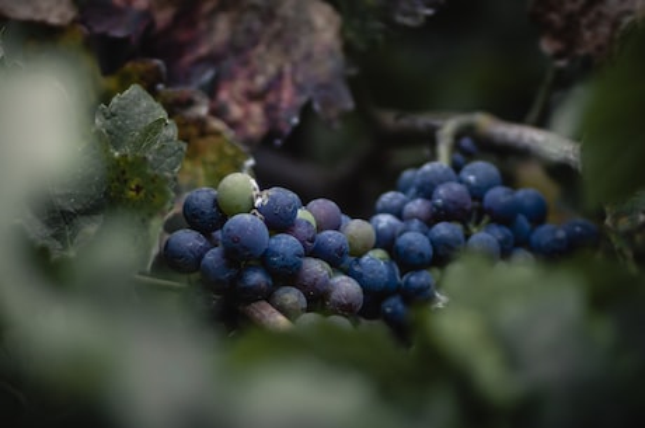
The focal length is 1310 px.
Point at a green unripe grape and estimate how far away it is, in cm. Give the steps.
Location: (237, 194)
Opposite edges: (226, 214), (247, 174)
Size in pixels = sqrt((247 - 226)^2 + (214 - 174)^2) = 45 px
Actual size ≈ 1.3 cm
Distance from the camera = focal length * actual size / size in pixels = 1310 * 1.3 / 45 = 37.8 cm
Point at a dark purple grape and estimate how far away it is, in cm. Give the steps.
Location: (185, 250)
Opposite edges: (168, 265), (202, 235)
Size in pixels = sqrt((202 - 168)^2 + (265 - 235)^2) = 45 px
Actual size ≈ 1.3 cm
Distance from the camera = focal length * actual size / size in pixels = 1310 * 1.3 / 45 = 37.8 cm
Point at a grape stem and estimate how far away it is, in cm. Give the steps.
Location: (484, 135)
Opposite edges: (377, 117), (579, 149)
Size in pixels = sqrt((579 - 377)^2 + (149 - 117)^2) = 205 px
Actual size ≈ 7.9 cm
Distance from the camera = focal length * actual size / size in pixels = 1310 * 7.9 / 205 = 50.5 cm
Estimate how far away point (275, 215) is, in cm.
37.2
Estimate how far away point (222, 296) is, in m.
0.370
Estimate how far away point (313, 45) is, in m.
0.529
